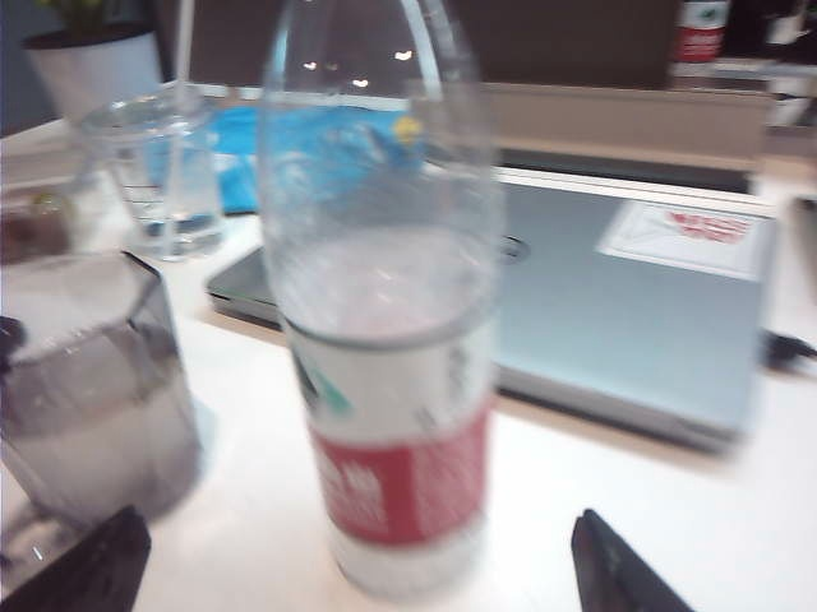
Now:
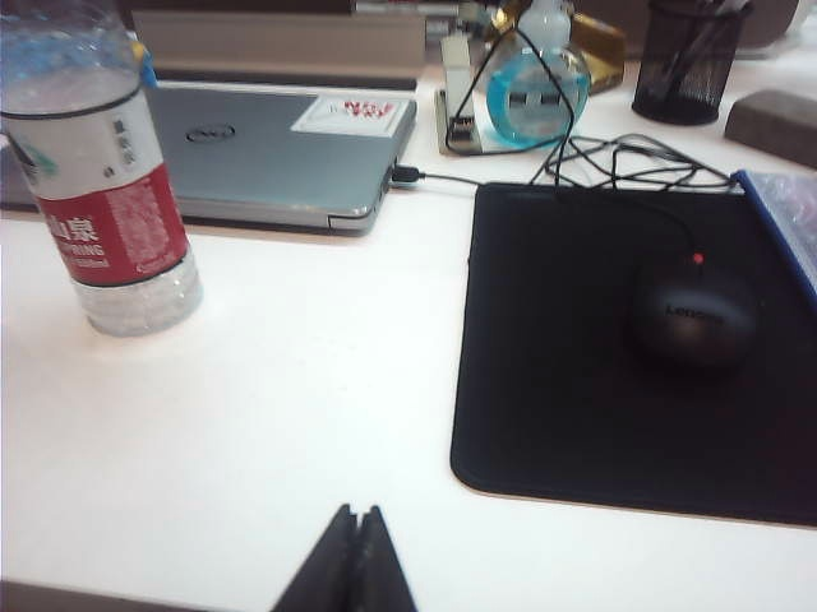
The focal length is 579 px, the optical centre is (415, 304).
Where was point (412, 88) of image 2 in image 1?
[745, 188]
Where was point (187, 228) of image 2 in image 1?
hidden
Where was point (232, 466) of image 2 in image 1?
out of view
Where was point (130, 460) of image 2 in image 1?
out of view
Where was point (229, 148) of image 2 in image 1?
[522, 275]
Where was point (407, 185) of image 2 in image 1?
[783, 364]
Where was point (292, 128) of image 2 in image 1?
[602, 249]
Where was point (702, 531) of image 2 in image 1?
out of view
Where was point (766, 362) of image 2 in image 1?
out of view
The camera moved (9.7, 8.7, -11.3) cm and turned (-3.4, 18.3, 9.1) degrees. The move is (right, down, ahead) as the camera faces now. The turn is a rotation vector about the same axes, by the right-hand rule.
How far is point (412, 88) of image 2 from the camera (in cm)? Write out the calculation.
In image 1: (745, 188)
Lens distortion: small
Without the rotation = (745, 188) rotated by (3.4, -18.3, -9.1) degrees = (513, 134)
Disparity in x = 513 - 412 = 101 px
Pixels from centre = 513 - 415 = 98 px
Depth = (focal length × move right - pixels from centre × move ahead) / disparity = (579 × 9.7 - 98 × (-11.3)) / 101 = (5616.3 - (-1107.4)) / 101 = 6723.7 / 101 = 66.6 cm
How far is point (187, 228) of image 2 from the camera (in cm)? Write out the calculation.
In image 1: hidden, so can't triangulate
Estimated depth ≈ 41.5 cm
